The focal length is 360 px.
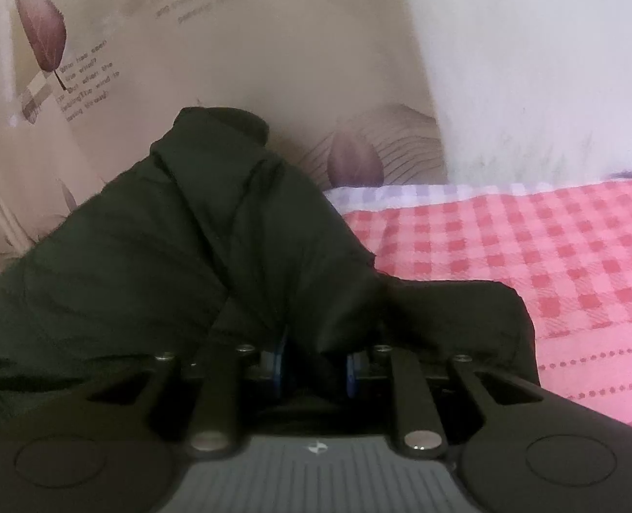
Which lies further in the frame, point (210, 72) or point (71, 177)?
point (71, 177)

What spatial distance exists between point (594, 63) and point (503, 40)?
0.096 metres

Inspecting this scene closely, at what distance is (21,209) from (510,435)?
3.234ft

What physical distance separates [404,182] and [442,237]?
12.9 centimetres

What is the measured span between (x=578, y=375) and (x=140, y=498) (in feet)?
0.592

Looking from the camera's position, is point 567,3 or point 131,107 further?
point 131,107

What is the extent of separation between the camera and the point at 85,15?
0.337 metres

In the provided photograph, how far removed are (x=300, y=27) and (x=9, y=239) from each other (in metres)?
0.934

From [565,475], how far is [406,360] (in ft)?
0.168

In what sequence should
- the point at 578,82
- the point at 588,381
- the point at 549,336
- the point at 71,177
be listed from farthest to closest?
the point at 71,177 → the point at 578,82 → the point at 549,336 → the point at 588,381

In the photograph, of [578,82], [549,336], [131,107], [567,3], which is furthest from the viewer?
[131,107]

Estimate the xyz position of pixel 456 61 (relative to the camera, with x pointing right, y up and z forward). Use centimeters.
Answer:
(13.2, 18.3, 29.1)

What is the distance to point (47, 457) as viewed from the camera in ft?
0.136

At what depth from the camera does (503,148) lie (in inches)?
12.65

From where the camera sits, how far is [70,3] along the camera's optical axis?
32.0cm

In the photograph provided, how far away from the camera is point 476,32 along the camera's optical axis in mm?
266

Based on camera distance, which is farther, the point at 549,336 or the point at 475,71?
the point at 475,71

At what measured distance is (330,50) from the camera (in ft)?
1.024

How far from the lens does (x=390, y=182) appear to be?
385 mm

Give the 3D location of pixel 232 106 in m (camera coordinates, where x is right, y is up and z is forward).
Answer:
(-0.096, 0.169, 0.383)

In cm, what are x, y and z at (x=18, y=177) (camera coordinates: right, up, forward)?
(-69.5, 17.6, 62.6)

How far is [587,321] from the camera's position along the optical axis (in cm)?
15.8

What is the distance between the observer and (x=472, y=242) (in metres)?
0.251
